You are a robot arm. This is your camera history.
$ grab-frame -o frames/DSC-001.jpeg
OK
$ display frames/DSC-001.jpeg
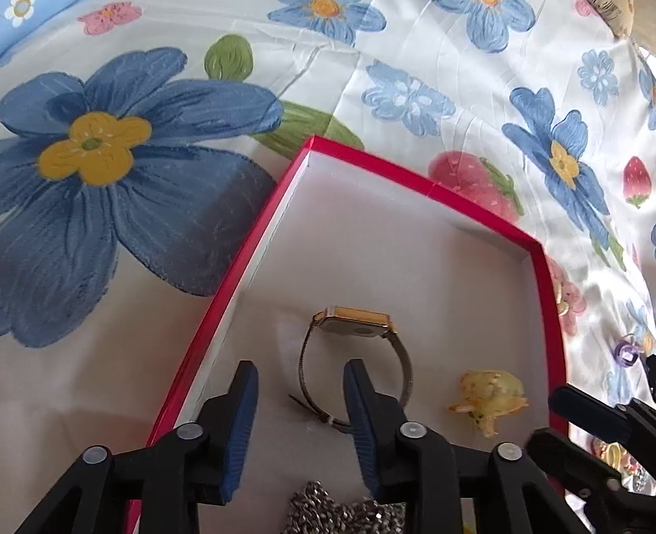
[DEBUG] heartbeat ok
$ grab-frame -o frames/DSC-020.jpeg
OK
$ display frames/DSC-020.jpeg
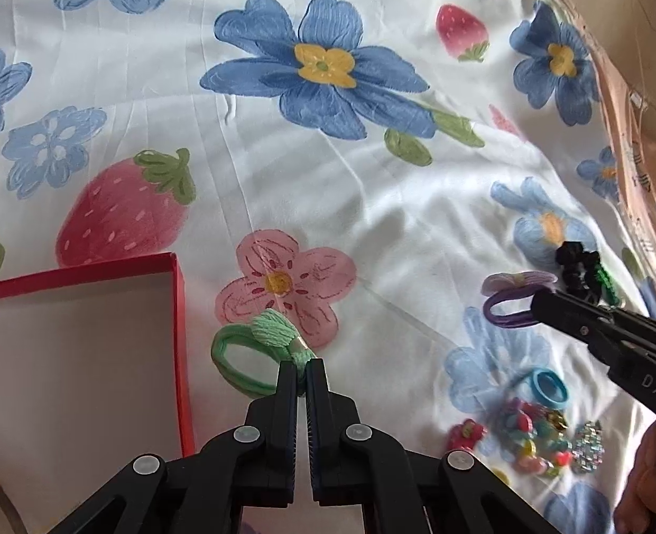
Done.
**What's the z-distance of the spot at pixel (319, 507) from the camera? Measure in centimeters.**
12.3

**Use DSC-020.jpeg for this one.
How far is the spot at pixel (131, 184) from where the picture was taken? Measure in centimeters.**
20.6

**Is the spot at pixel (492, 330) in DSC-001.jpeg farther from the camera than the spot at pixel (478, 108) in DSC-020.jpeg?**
no

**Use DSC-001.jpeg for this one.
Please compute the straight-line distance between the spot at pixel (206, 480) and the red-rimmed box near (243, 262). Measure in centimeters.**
10.5

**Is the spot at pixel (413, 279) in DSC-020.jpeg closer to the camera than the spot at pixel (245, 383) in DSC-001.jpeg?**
no

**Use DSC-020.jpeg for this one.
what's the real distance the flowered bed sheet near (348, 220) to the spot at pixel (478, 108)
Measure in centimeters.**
36.8

